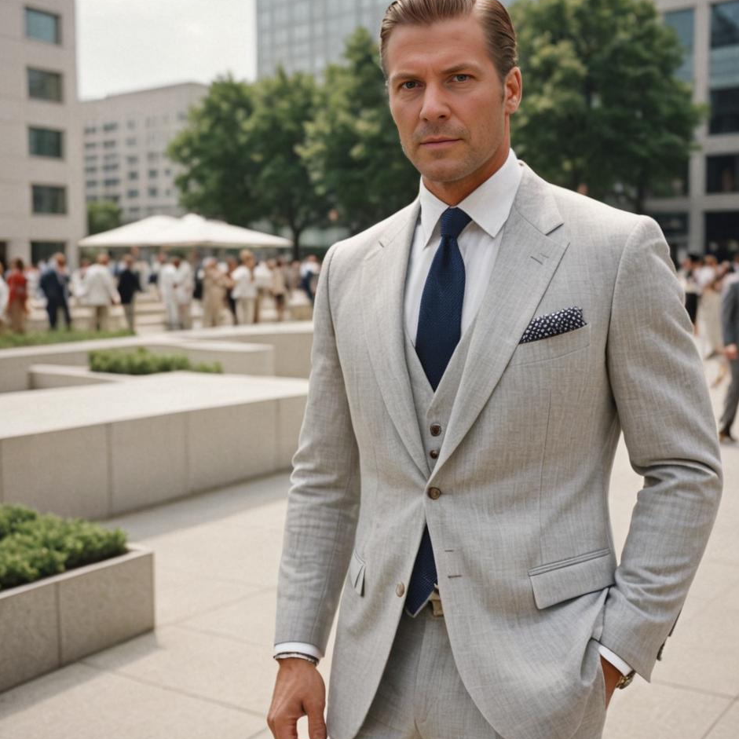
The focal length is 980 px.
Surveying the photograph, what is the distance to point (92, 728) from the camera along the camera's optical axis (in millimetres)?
4232

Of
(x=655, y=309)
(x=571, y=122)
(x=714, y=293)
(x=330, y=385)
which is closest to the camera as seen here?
(x=655, y=309)

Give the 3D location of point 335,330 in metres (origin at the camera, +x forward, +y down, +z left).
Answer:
(2.21, -0.09, 0.08)

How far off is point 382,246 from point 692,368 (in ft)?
2.35

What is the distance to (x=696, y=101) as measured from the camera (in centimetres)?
5047

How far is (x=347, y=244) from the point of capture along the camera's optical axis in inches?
90.4

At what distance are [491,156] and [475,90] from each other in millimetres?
137

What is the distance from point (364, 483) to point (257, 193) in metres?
57.3

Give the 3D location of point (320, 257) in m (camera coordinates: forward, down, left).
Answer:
(62.06, -7.04, 3.08)

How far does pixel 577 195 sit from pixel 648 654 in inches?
36.8

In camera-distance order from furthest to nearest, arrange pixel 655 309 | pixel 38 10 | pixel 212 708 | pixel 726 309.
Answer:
pixel 38 10 > pixel 726 309 > pixel 212 708 > pixel 655 309

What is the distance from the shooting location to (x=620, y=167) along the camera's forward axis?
42615 millimetres

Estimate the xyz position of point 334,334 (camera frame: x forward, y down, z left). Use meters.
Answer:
(2.25, -0.08, 0.08)

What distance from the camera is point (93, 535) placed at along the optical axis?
5.27 metres

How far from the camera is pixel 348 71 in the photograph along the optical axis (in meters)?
50.6

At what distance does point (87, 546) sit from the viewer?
17.1 ft

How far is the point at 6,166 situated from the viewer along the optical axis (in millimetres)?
52562

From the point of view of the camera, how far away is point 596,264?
6.24 feet

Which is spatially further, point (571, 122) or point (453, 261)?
point (571, 122)

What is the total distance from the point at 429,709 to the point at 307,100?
58.6 metres

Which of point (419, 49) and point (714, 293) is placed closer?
point (419, 49)

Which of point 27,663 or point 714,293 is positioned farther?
point 714,293

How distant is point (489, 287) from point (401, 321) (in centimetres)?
20
